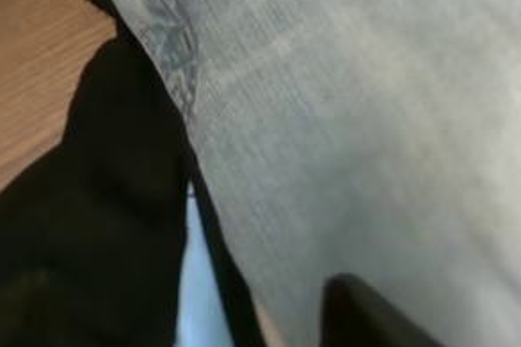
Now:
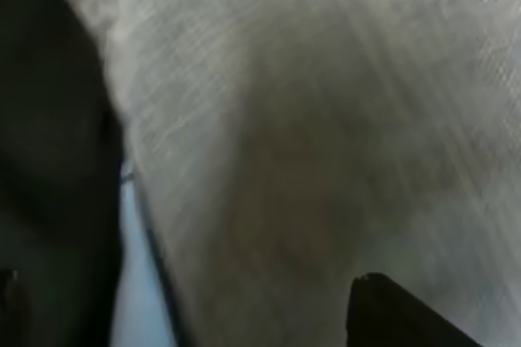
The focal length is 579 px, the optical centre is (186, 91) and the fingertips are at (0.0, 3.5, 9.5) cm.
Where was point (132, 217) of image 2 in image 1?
[193, 217]
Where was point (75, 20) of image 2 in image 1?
[171, 103]
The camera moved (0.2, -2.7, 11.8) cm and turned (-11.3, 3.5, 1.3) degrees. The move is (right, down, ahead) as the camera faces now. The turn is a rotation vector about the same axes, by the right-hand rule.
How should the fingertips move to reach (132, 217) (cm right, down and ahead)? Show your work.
In image 1: (193, 217)
Lens distortion: small
Without the rotation = (193, 217) rotated by (11.3, -3.5, -1.3) degrees = (159, 101)
Disparity in y = 101 - 217 = -116 px
Pixels from centre = 101 - 91 = 10 px
Depth = (focal length × move down - pixels from centre × move ahead) / disparity = (579 × (-2.7) - 10 × 11.8) / (-116) = (-1563.3 - 118) / (-116) = -1681.3 / (-116) = 14.5 cm
Right of the camera = (x - centre x) × depth / focal length = (132 - 186) × 14.5 / 579 = -1.4 cm
Down from the camera = (y - centre y) × depth / focal length = (217 - 91) × 14.5 / 579 = 3.2 cm
Offset = (right, down, depth) - fingertips = (-1.4, 3.2, 14.5) - (0.0, 3.5, 9.5) = (-1.4, -0.3, 5.0) cm
Between the fingers? no
